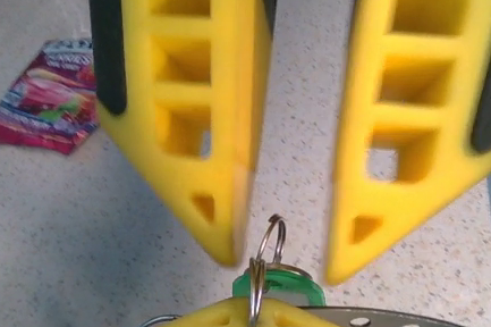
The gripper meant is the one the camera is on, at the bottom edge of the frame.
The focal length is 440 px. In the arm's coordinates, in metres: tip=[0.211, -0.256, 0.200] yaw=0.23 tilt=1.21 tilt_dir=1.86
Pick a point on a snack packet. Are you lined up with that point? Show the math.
Snack packet: at (45, 110)
Going straight down, the gripper lands: below the image
Error right in the image: about -0.228 m
Error up in the image: about 0.279 m
Image right, in the arm's axes = (cos(yaw), sin(yaw)) = (cos(0.23), sin(0.23)) = (0.974, 0.228)
Image up, in the arm's axes = (-sin(yaw), cos(yaw)) = (-0.228, 0.974)
Move = error right * image right + error up * image up = -0.228 * (0.974, 0.228) + 0.279 * (-0.228, 0.974) = (-0.286, 0.220) m
Goal = tip + move = (0.211, -0.256) + (-0.286, 0.220) = (-0.075, -0.036) m
Length of the move = sqrt((-0.286)^2 + 0.220^2) = 0.361 m
Lined up (within 0.02 m)? 0.361 >= 0.02, so no
